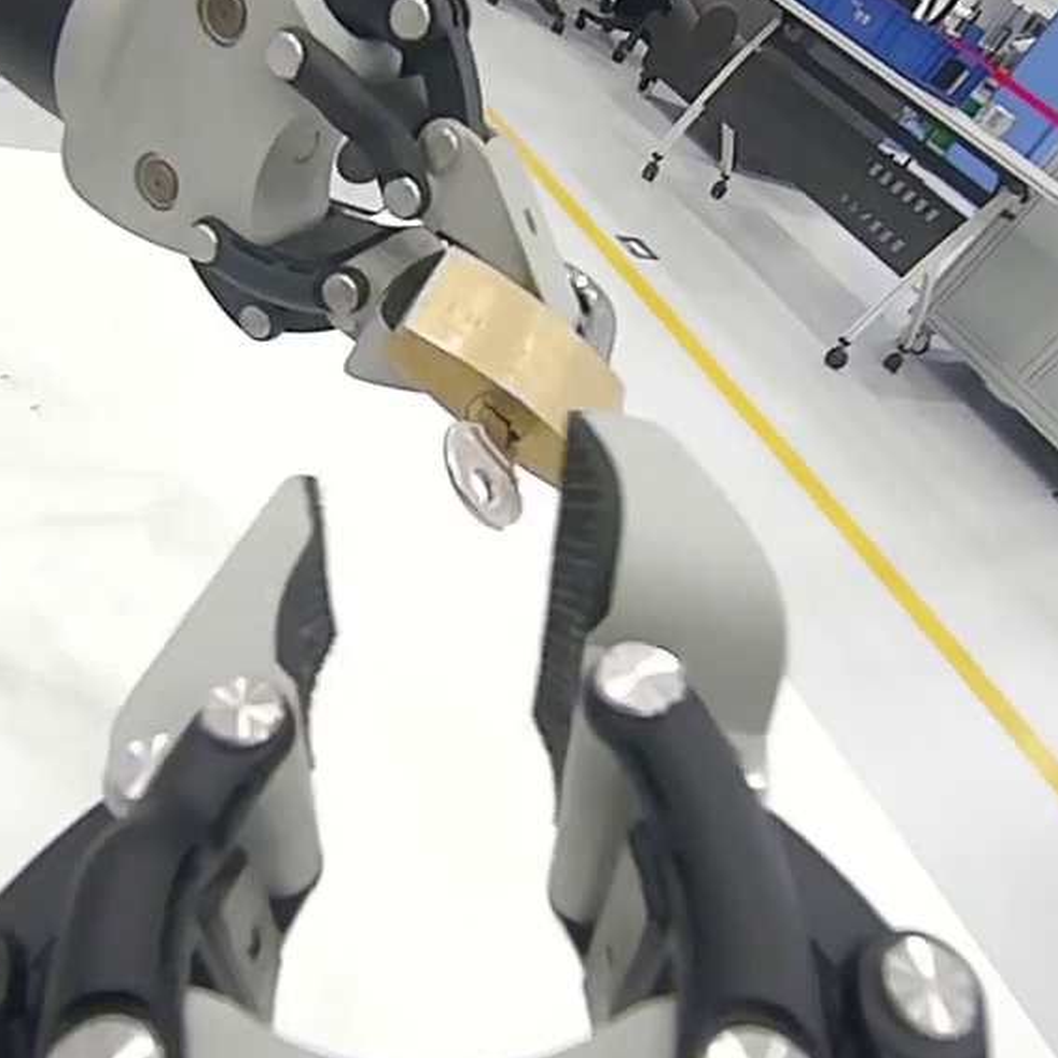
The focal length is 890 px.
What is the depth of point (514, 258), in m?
0.17
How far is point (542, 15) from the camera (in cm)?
454.8
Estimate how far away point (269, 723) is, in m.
0.09
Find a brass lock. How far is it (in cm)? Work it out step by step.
Location: (501, 346)
Edges: (457, 420), (547, 307)
Size in pixels = sqrt((547 - 457)^2 + (420 - 307)^2) = 144 px
Real size: about 2.7 cm
Depth = focal length * real size / size in pixels = 890 * 2.7 / 144 = 16.7 cm
